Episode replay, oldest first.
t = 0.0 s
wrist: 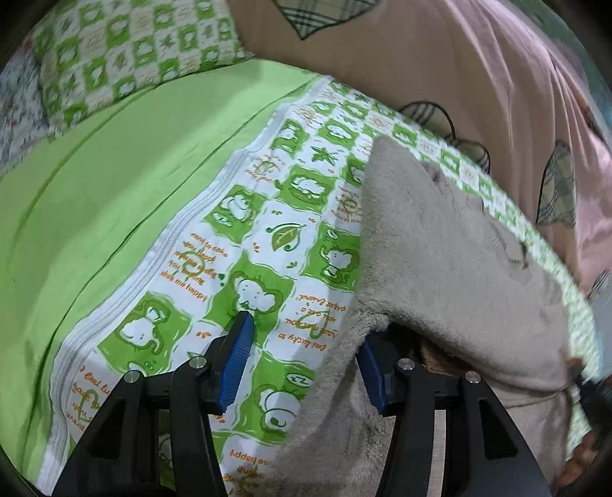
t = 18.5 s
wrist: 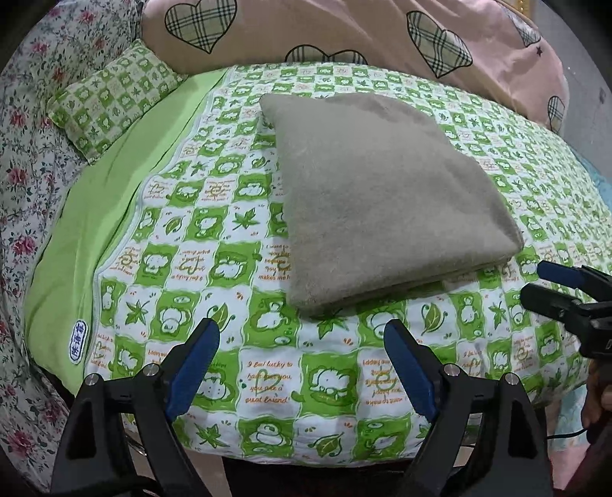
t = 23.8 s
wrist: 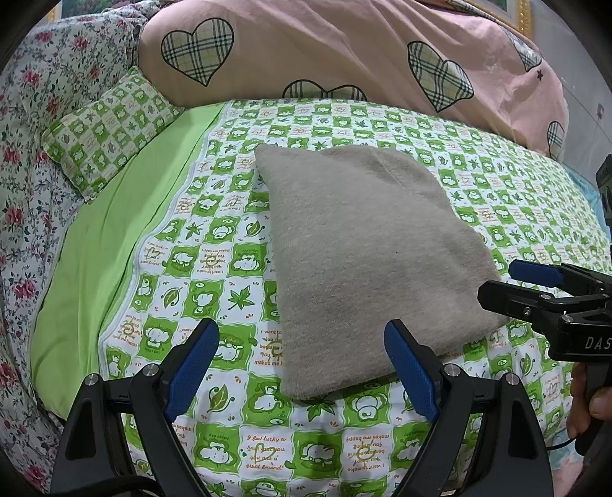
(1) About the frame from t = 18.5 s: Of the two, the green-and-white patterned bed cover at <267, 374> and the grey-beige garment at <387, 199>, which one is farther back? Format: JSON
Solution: {"answer": "grey-beige garment"}
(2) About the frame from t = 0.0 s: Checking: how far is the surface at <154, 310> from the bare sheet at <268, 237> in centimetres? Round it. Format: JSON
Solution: {"answer_cm": 8}
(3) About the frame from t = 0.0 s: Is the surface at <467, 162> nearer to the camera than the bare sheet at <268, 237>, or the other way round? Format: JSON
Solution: {"answer": "bare sheet at <268, 237>"}
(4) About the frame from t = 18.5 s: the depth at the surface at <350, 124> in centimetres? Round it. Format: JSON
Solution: {"answer_cm": 24}
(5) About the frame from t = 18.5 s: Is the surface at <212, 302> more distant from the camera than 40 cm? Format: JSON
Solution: {"answer": false}
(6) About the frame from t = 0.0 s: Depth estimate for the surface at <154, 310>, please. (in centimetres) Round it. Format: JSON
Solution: {"answer_cm": 10}
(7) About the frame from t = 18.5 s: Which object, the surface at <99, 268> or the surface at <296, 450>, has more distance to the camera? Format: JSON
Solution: {"answer": "surface at <99, 268>"}
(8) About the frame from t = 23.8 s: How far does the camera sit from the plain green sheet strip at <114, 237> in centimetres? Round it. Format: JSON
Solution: {"answer_cm": 28}
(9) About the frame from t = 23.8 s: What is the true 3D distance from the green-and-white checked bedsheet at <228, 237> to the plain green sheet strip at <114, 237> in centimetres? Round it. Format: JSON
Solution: {"answer_cm": 20}
